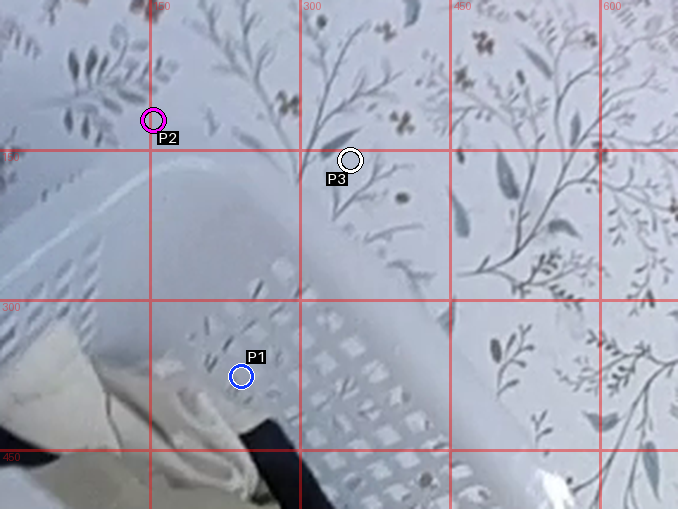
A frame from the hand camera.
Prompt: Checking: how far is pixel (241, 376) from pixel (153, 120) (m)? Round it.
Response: 0.13

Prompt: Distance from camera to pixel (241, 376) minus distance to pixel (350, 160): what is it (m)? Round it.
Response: -0.12

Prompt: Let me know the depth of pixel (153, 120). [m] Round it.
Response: 0.34

